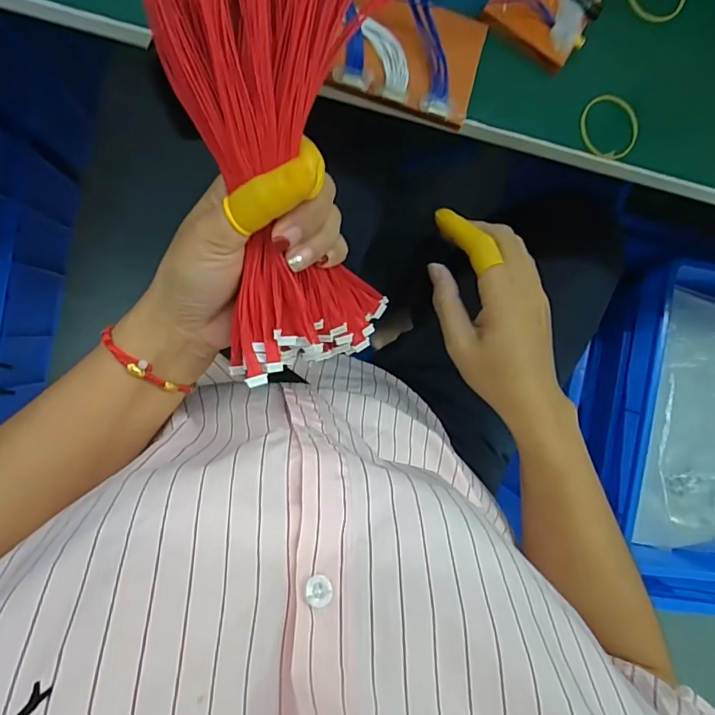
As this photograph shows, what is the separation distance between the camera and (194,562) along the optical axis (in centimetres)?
18.6

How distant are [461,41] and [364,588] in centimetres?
36.1

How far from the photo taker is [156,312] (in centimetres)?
27.3

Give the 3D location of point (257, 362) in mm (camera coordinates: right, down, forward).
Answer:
(-56, 3, 269)

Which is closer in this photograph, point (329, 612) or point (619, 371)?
point (329, 612)

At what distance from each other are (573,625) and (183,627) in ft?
0.565

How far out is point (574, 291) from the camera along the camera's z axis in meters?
0.597

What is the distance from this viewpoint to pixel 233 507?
0.670ft

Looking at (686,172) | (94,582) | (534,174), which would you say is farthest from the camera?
(534,174)

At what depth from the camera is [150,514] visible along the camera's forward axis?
19.7cm

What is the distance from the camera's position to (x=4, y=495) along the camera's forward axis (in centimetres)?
27.4

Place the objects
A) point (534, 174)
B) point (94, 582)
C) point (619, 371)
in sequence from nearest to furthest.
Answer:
1. point (94, 582)
2. point (534, 174)
3. point (619, 371)

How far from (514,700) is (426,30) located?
376 millimetres

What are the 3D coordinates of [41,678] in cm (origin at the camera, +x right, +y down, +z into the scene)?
(-10.1, 10.2, 15.3)

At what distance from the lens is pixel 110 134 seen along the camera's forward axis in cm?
98.6

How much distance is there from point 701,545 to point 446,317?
0.660 meters

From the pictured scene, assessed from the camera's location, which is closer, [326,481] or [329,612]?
[329,612]

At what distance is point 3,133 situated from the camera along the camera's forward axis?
0.728 metres

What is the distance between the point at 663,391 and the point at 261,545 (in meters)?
0.635

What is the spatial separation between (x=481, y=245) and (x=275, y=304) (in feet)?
0.511

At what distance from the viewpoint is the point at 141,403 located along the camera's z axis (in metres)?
0.294

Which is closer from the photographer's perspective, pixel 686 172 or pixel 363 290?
pixel 363 290

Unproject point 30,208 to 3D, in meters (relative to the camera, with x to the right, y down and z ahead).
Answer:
(-0.536, -0.243, 0.784)
